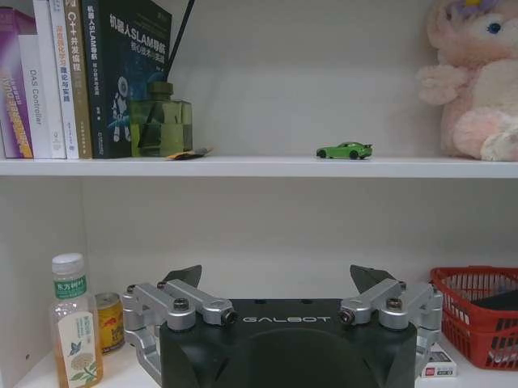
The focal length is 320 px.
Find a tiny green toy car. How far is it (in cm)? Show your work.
Pixel: (345, 150)
Edge pixels: (316, 150), (372, 150)
Apparent size = 372 - 316 = 56 px
Real size: about 8.2 cm
Depth = focal length * real size / apparent size = 320 * 8.2 / 56 = 46.9 cm
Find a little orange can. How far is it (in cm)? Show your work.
Pixel: (108, 320)
Edge pixels: (108, 293), (113, 350)
Apparent size = sqrt((113 - 108)^2 + (350 - 293)^2) = 57 px
Real size: about 10.1 cm
Depth = focal length * real size / apparent size = 320 * 10.1 / 57 = 56.7 cm
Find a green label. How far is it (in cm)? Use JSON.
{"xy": [70, 287], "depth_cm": 45.4}
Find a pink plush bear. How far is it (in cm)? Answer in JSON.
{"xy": [473, 81], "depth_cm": 50.4}
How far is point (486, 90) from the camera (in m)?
0.49
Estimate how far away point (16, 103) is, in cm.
44.7
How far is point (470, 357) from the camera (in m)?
0.54
